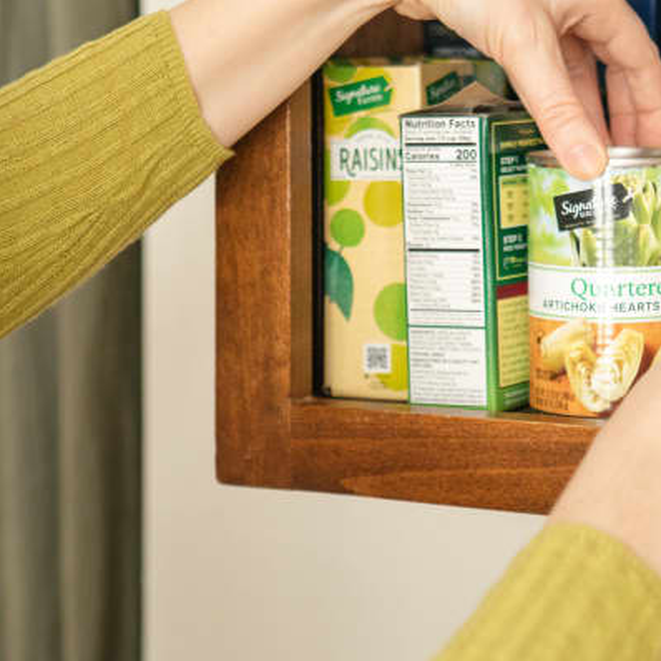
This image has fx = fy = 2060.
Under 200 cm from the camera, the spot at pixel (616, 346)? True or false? True.
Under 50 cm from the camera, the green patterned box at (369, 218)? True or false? False.
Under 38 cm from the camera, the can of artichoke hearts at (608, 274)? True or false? False.
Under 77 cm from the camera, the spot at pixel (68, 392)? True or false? False.
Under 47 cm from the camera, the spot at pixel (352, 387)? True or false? False.
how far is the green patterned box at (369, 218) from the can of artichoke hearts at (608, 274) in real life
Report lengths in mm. 136 mm.
